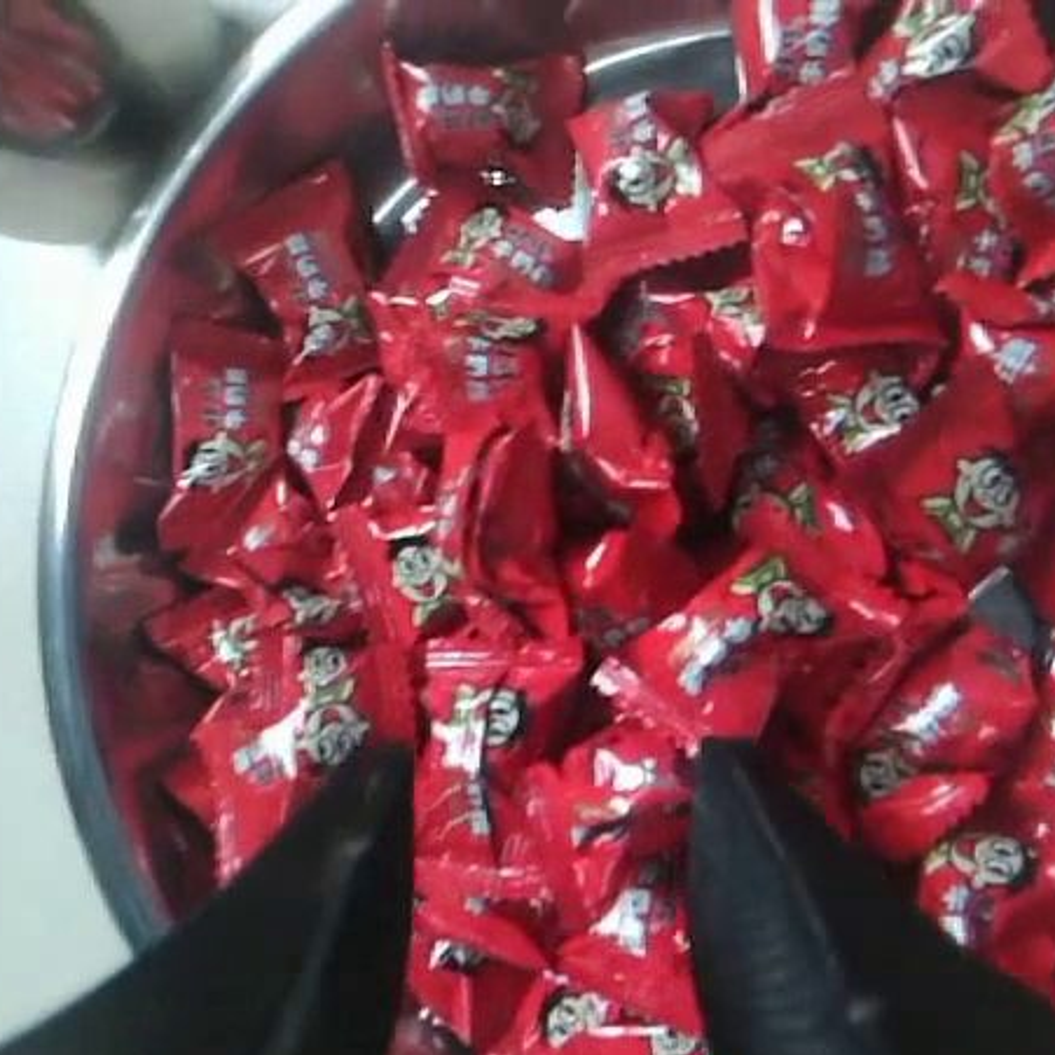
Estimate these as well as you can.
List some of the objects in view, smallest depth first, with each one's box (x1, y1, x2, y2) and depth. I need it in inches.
red wrapped candy: [870, 379, 1053, 587], 6.8 in
red wrapped candy: [706, 80, 943, 351], 7.0 in
red wrapped candy: [851, 625, 1036, 861], 7.1 in
red wrapped candy: [564, 519, 702, 653], 7.1 in
red wrapped candy: [863, 0, 1050, 98], 7.3 in
red wrapped candy: [891, 80, 1018, 283], 7.4 in
red wrapped candy: [557, 856, 704, 1036], 7.6 in
red wrapped candy: [423, 641, 582, 786], 7.7 in
red wrapped candy: [192, 646, 414, 882], 8.1 in
red wrapped candy: [571, 91, 746, 299], 8.1 in
red wrapped candy: [384, 44, 585, 204], 8.5 in
red wrapped candy: [213, 164, 377, 400], 9.0 in
red wrapped candy: [159, 323, 285, 552], 9.1 in

